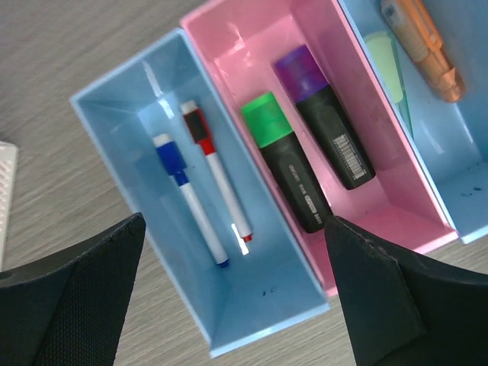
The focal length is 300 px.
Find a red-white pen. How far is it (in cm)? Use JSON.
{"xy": [194, 117], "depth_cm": 21.7}
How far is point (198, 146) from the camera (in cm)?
23.2
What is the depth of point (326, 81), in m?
0.204
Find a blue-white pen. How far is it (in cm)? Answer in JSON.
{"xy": [173, 163], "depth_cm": 22.6}
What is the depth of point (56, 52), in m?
0.233
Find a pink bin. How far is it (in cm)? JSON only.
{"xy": [239, 36], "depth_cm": 20.7}
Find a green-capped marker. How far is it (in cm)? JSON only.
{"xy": [271, 131], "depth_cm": 20.9}
